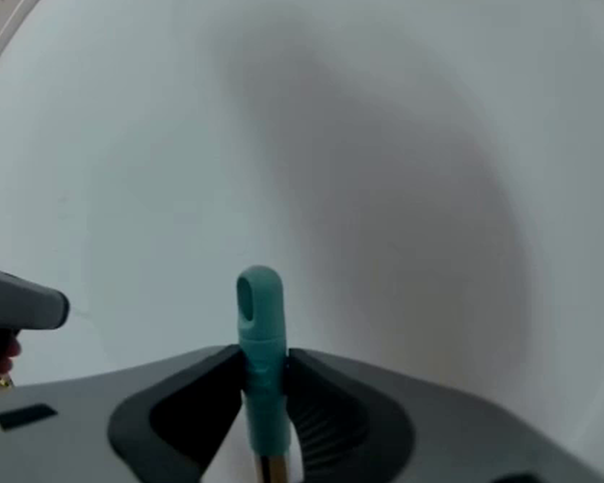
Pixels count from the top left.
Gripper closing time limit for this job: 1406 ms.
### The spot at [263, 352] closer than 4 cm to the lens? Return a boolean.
False

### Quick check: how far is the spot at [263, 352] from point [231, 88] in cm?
24.1 cm.

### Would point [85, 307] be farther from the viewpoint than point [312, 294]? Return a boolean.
True

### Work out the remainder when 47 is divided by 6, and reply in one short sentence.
The remainder is 5.

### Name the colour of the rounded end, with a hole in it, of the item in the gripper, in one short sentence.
The rounded end is teal.

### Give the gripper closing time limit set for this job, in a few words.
1406 ms

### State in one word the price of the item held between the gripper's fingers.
Unknown

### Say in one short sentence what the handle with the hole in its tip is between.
It is between the two black fingers of the gripper.

